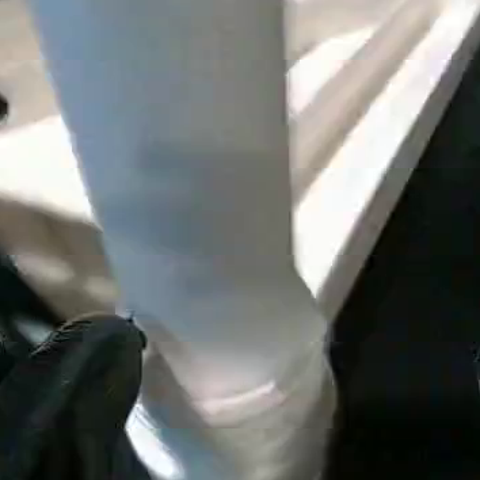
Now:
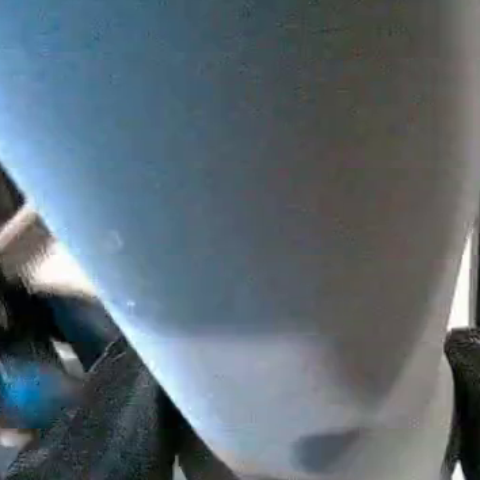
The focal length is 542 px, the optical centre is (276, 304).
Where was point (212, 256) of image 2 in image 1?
out of view
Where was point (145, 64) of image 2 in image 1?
out of view
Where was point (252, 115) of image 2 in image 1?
out of view
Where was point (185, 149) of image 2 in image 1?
out of view
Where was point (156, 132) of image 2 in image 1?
out of view
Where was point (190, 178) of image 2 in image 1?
out of view
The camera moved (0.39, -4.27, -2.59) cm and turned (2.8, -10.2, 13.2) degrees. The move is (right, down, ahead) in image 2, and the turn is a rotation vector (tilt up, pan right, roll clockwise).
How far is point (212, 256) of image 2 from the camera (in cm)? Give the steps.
Match in image 1: out of view, so can't triangulate
Estimated depth ≈ 4.7 cm
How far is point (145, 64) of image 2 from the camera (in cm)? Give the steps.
Match in image 1: out of view, so can't triangulate
Estimated depth ≈ 3.5 cm
